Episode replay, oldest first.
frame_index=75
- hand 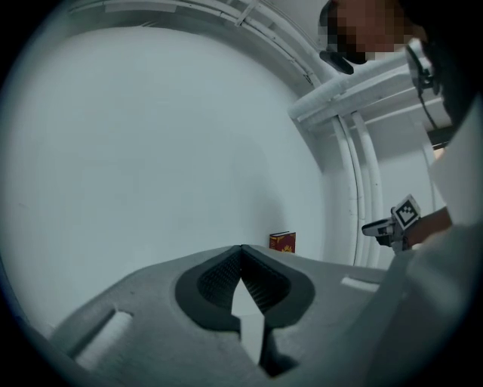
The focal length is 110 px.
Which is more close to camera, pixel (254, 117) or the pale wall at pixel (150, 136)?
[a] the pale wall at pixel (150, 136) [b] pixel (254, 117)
[a] the pale wall at pixel (150, 136)
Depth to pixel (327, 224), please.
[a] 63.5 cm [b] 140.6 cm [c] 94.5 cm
[c] 94.5 cm
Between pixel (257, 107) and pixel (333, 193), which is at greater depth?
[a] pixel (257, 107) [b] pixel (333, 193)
[b] pixel (333, 193)
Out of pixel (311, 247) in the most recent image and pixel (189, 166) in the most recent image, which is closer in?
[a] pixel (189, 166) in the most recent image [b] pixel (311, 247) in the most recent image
[a] pixel (189, 166) in the most recent image
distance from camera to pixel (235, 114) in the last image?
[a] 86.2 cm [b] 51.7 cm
[b] 51.7 cm
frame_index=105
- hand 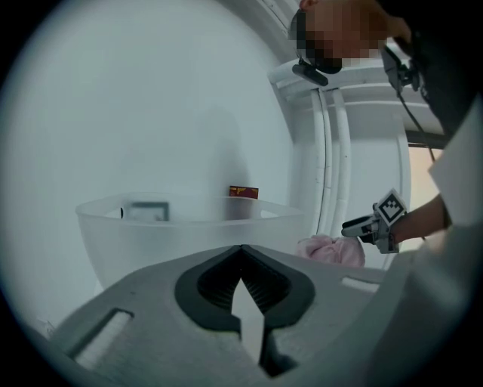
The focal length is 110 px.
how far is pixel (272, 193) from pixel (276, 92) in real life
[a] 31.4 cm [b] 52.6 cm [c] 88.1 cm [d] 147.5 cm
[c] 88.1 cm
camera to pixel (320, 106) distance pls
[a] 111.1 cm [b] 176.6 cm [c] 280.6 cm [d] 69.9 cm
[d] 69.9 cm
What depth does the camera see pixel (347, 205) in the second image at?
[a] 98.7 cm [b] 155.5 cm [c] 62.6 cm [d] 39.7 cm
[c] 62.6 cm
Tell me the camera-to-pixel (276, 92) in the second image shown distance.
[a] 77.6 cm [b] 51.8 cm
[a] 77.6 cm
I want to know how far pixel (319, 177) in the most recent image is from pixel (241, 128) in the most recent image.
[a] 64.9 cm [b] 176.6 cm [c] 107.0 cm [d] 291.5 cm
[a] 64.9 cm
